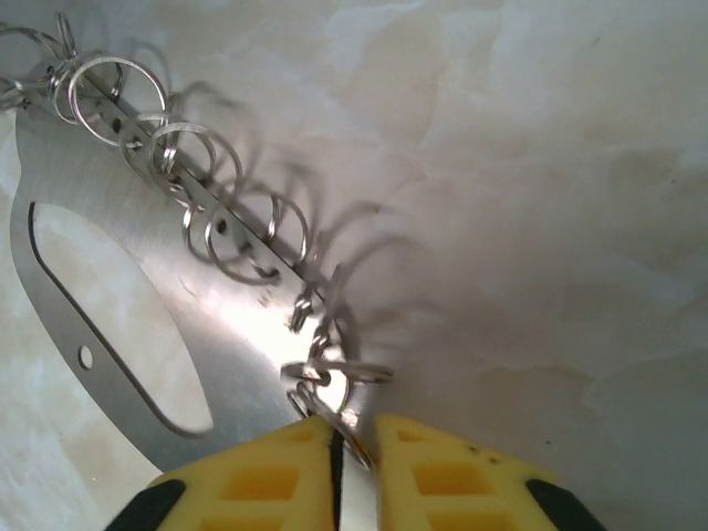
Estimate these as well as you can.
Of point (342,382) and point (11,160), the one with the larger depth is point (11,160).
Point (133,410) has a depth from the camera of 13.1 cm.
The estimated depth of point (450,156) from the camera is 8.7 cm.
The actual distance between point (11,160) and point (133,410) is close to 10.3 cm.
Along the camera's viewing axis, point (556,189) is 7.8 cm out.
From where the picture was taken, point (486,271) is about 8.4 cm away.
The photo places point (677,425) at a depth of 7.2 cm.
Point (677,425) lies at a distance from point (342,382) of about 6.3 cm.
